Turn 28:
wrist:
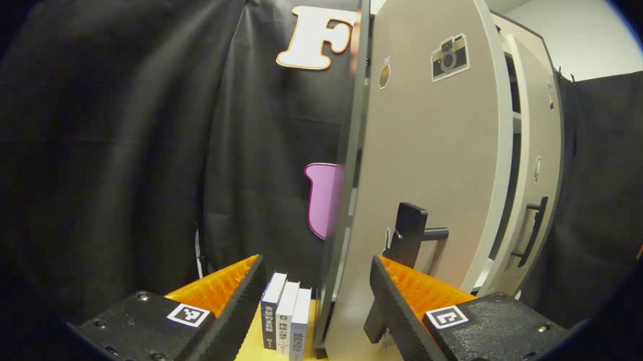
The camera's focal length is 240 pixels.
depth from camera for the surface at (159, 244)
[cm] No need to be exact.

46

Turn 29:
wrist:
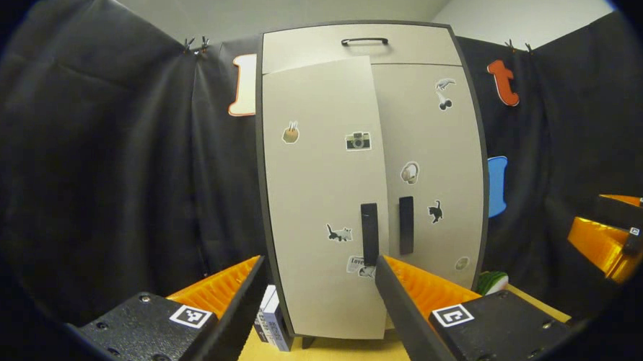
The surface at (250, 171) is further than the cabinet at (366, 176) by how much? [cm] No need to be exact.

43

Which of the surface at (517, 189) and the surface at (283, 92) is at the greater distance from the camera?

surface at (517, 189)

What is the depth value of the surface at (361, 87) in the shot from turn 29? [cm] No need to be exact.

41

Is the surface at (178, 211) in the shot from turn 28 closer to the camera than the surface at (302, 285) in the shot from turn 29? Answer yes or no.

No

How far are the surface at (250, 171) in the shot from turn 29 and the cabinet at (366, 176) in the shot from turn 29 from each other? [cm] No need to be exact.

55

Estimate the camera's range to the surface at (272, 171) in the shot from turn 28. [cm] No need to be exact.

70

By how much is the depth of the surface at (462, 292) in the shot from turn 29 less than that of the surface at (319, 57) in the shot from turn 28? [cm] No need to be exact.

54

